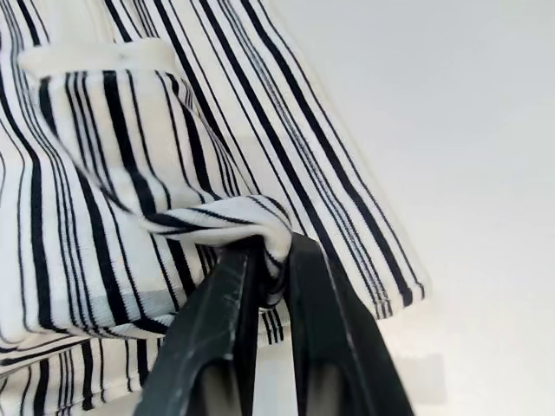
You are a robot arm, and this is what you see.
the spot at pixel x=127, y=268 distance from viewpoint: 8.5 centimetres.
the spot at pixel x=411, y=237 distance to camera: 11.2 centimetres.
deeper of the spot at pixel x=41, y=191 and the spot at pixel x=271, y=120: The spot at pixel x=271, y=120.
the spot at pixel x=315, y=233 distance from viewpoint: 11.7 centimetres.
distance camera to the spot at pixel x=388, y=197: 11.7 centimetres.
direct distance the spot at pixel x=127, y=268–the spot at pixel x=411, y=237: 10.9 centimetres.
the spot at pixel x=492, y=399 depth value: 10.2 centimetres.
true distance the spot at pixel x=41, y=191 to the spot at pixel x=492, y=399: 19.1 centimetres.
